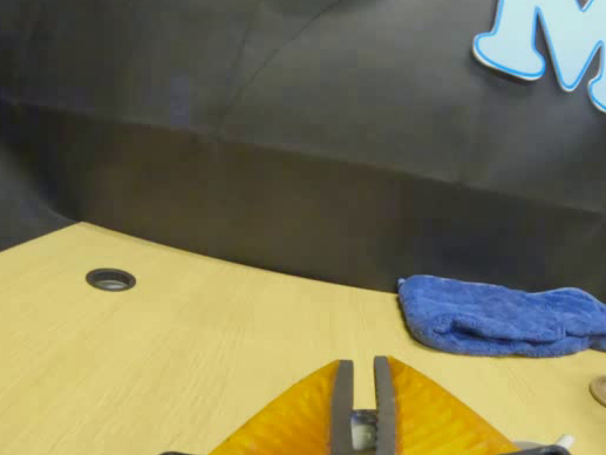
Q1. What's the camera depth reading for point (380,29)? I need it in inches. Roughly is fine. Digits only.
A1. 16

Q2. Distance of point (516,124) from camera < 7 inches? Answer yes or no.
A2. No

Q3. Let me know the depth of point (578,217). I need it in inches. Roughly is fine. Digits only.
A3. 18

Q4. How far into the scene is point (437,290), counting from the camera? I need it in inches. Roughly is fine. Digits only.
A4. 19

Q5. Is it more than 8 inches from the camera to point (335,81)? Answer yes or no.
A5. Yes

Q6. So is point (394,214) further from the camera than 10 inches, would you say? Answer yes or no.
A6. Yes

